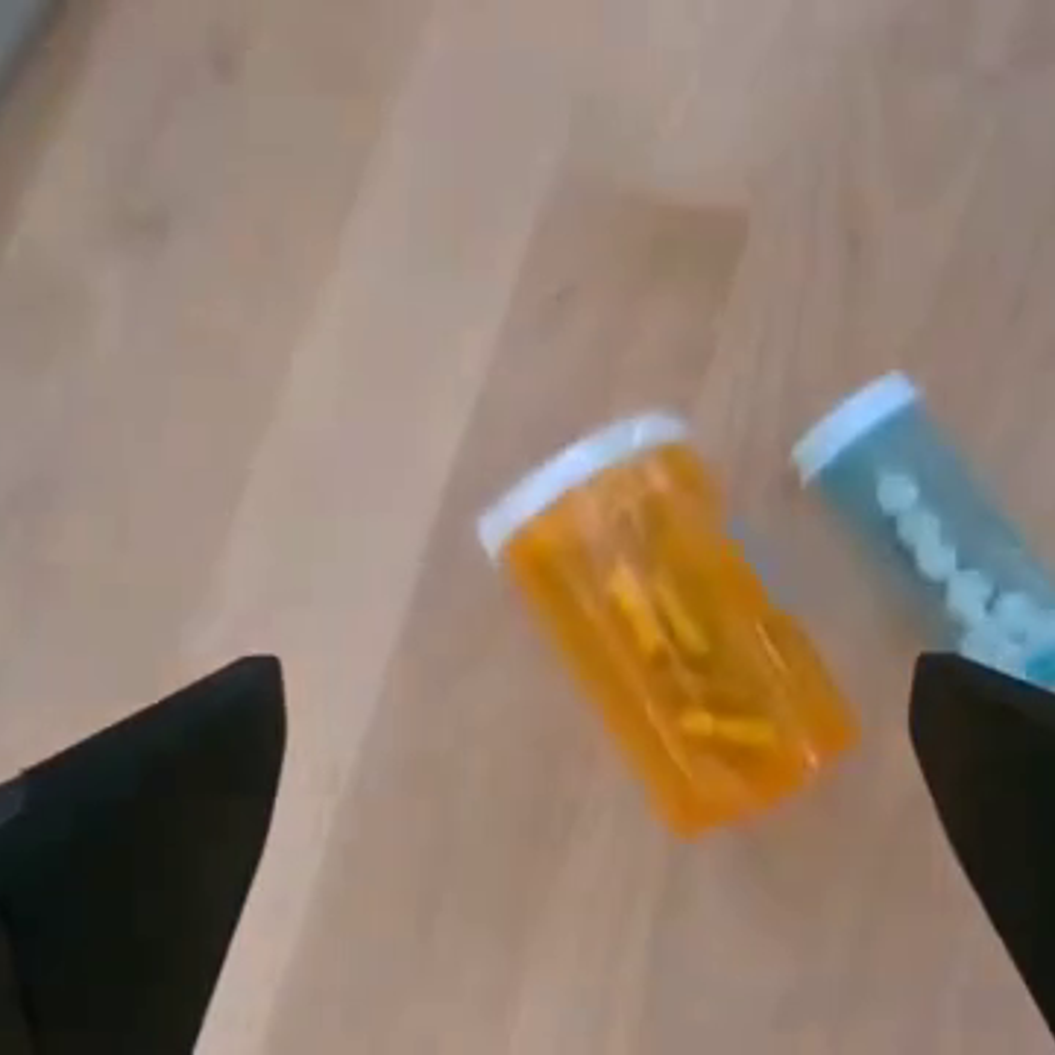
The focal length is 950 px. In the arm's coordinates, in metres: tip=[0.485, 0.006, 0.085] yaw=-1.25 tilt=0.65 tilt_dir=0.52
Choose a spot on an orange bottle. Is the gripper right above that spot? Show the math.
Orange bottle: pixel (701, 672)
Going straight down, the gripper lands at: (627, 739)
Offset right in the picture: about 0.013 m
Offset up in the picture: about 0.009 m
Picture right, in the arm's axes = (cos(yaw), sin(yaw)) = (cos(-1.25), sin(-1.25)) = (0.315, -0.949)
Picture up, in the arm's axes = (-sin(yaw), cos(yaw)) = (0.949, 0.315)
Move = offset right * picture right + offset up * picture up = 0.013 * (0.315, -0.949) + 0.009 * (0.949, 0.315) = (0.013, -0.010) m
New position = tip + move = (0.485, 0.006) + (0.013, -0.010) = (0.498, -0.004) m
Length of the move = sqrt(0.013^2 + (-0.010)^2) = 0.016 m
Lined up (within 0.02 m)? 0.016 < 0.02, so yes
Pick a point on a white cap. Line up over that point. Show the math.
White cap: pixel (883, 397)
Going straight down, the gripper lands at: (627, 739)
Offset right in the picture: about 0.049 m
Offset up in the picture: about 0.061 m
Picture right, in the arm's axes = (cos(yaw), sin(yaw)) = (cos(-1.25), sin(-1.25)) = (0.315, -0.949)
Picture up, in the arm's axes = (-sin(yaw), cos(yaw)) = (0.949, 0.315)
Move = offset right * picture right + offset up * picture up = 0.049 * (0.315, -0.949) + 0.061 * (0.949, 0.315) = (0.073, -0.027) m
New position = tip + move = (0.485, 0.006) + (0.073, -0.027) = (0.558, -0.021) m
Length of the move = sqrt(0.073^2 + (-0.027)^2) = 0.078 m
Lined up before the move (within 0.02 m)? 0.078 >= 0.02, so no
